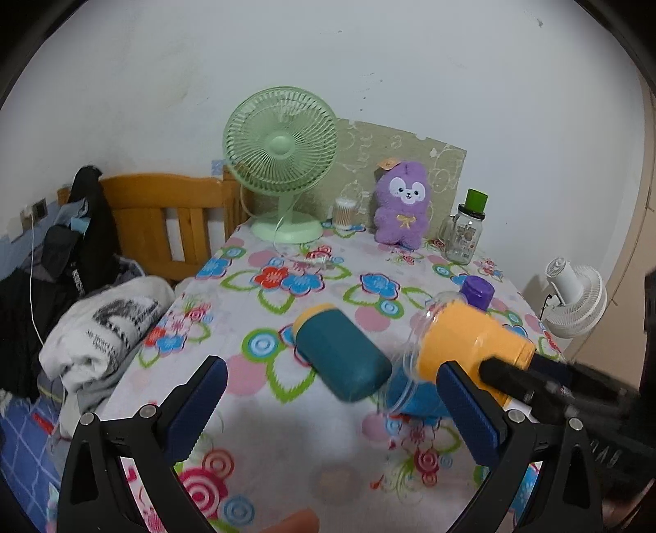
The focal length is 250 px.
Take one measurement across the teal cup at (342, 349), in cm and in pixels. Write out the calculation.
Actual span ≈ 6.7 cm
Edge pixels: (317, 375), (361, 331)
Span in pixels = √((361 − 317)² + (375 − 331)²) = 62 px
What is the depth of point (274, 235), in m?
0.533
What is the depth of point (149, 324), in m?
0.437
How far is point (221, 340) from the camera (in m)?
0.295
